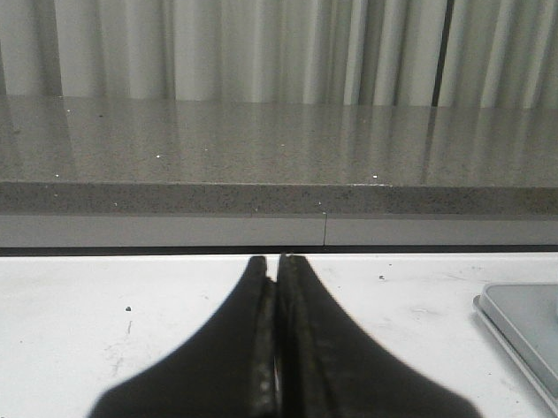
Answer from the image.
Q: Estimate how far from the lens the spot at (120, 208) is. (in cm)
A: roughly 52.2 cm
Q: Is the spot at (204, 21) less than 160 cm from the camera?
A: yep
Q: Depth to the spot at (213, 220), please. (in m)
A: roughly 0.541 m
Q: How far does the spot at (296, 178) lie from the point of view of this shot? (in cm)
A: roughly 54.2 cm
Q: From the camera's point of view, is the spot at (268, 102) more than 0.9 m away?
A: yep
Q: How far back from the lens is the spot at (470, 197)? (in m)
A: roughly 0.543 m
